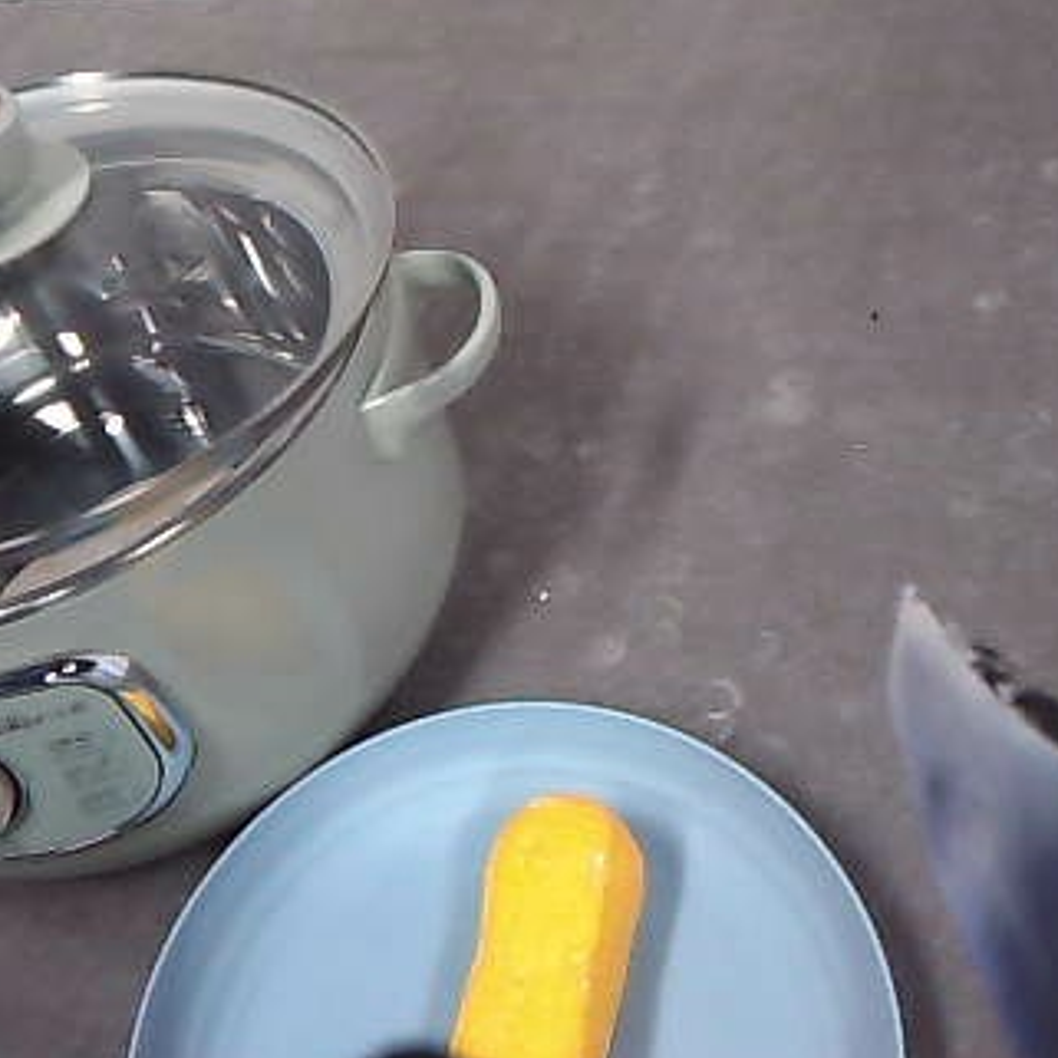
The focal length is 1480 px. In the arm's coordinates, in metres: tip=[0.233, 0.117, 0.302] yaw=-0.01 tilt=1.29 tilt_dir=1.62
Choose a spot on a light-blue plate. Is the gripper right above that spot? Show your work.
Light-blue plate: at (763, 983)
Spot straight below the gripper: below the image
Error right in the image: about 0.041 m
Error up in the image: about 0.122 m
Image right, in the arm's axes = (cos(yaw), sin(yaw)) = (cos(-0.01), sin(-0.01)) = (1.000, -0.010)
Image up, in the arm's axes = (-sin(yaw), cos(yaw)) = (0.010, 1.000)
Move = error right * image right + error up * image up = 0.041 * (1.000, -0.010) + 0.122 * (0.010, 1.000) = (0.042, 0.122) m
Goal = tip + move = (0.233, 0.117) + (0.042, 0.122) = (0.275, 0.239) m
Distance to move = sqrt(0.042^2 + 0.122^2) = 0.129 m
Lined up (within 0.02 m)? 0.129 >= 0.02, so no
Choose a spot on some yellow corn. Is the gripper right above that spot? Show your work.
Yellow corn: at (548, 931)
Spot straight below the gripper: below the image
Error right in the image: about -0.011 m
Error up in the image: about 0.125 m
Image right, in the arm's axes = (cos(yaw), sin(yaw)) = (cos(-0.01), sin(-0.01)) = (1.000, -0.010)
Image up, in the arm's axes = (-sin(yaw), cos(yaw)) = (0.010, 1.000)
Move = error right * image right + error up * image up = -0.011 * (1.000, -0.010) + 0.125 * (0.010, 1.000) = (-0.010, 0.125) m
Goal = tip + move = (0.233, 0.117) + (-0.010, 0.125) = (0.223, 0.242) m
Distance to move = sqrt((-0.010)^2 + 0.125^2) = 0.125 m
Lined up (within 0.02 m)? 0.125 >= 0.02, so no
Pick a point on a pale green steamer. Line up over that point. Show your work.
Pale green steamer: at (271, 588)
Spot straight below the gripper: below the image
Error right in the image: about -0.073 m
Error up in the image: about 0.199 m
Image right, in the arm's axes = (cos(yaw), sin(yaw)) = (cos(-0.01), sin(-0.01)) = (1.000, -0.010)
Image up, in the arm's axes = (-sin(yaw), cos(yaw)) = (0.010, 1.000)
Move = error right * image right + error up * image up = -0.073 * (1.000, -0.010) + 0.199 * (0.010, 1.000) = (-0.071, 0.200) m
Goal = tip + move = (0.233, 0.117) + (-0.071, 0.200) = (0.162, 0.317) m
Distance to move = sqrt((-0.071)^2 + 0.200^2) = 0.212 m
Lined up already (within 0.02 m)? 0.212 >= 0.02, so no
